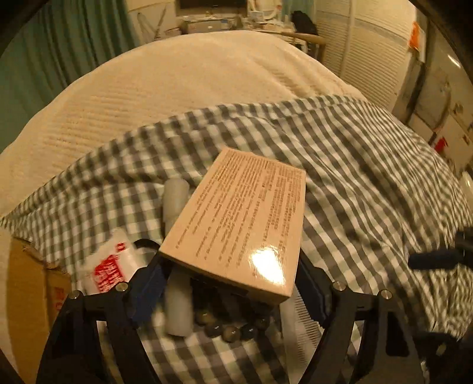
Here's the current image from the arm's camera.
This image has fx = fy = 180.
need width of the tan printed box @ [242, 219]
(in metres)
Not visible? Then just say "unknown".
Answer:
0.068 metres
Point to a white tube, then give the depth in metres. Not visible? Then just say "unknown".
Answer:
[177, 301], 0.101 metres
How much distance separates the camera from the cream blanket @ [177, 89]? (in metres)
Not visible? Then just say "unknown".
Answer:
0.202 metres
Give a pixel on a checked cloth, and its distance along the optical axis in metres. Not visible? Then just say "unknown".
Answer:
[369, 165], 0.166 metres
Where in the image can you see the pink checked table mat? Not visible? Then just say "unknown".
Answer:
unknown
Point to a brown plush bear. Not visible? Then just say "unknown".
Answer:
unknown
